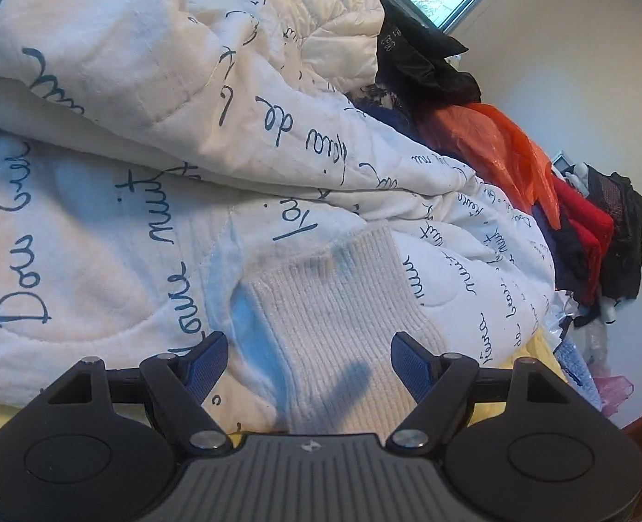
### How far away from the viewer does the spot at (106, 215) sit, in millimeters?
117

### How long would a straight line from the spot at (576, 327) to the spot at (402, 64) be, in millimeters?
1503

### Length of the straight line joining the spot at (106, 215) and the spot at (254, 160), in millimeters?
66

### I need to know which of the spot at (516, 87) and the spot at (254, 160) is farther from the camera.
spot at (516, 87)

